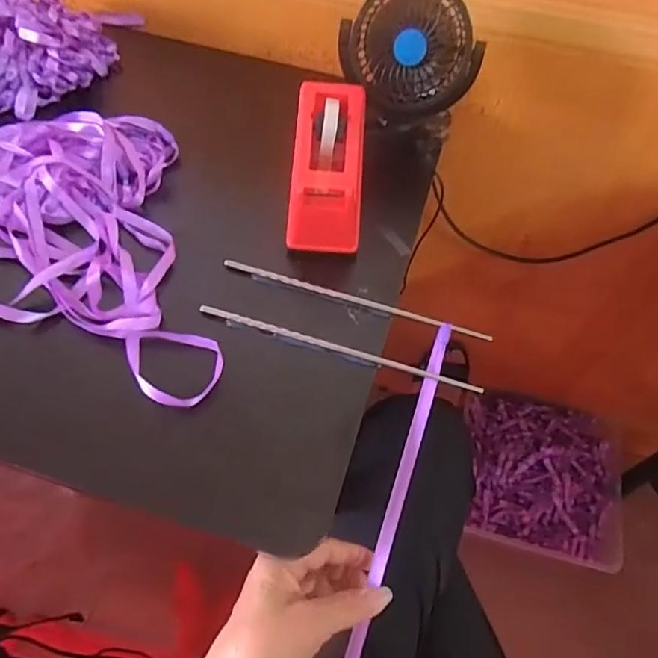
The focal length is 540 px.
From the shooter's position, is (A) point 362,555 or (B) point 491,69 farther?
(B) point 491,69

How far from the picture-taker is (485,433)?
1.057 metres

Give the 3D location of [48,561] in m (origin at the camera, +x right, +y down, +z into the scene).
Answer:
(-0.527, 0.436, 1.017)

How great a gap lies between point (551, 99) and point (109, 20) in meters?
0.514

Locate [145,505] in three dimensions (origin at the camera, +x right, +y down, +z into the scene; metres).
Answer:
(-0.154, 0.148, 0.454)

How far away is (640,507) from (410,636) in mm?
874

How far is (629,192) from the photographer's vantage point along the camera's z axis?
663 millimetres

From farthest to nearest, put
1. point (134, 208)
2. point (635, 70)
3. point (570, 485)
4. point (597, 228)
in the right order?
point (570, 485) > point (597, 228) > point (635, 70) > point (134, 208)

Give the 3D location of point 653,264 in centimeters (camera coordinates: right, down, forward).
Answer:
(46.3, -9.3, 76.6)

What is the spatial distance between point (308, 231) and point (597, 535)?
85.4 centimetres

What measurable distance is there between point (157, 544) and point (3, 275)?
0.727 m

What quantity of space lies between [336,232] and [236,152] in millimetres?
267

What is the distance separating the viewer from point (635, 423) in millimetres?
1020

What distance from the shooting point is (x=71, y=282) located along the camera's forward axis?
1.427ft

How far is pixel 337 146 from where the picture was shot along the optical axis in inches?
17.92

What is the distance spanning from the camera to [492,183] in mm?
701

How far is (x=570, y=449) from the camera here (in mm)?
1030

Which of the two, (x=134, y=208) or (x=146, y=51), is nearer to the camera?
(x=134, y=208)

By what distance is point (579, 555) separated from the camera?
3.187 feet

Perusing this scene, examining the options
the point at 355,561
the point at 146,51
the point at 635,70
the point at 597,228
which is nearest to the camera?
the point at 355,561

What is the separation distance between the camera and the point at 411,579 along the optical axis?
18.25 inches

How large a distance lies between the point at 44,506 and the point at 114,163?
806 millimetres
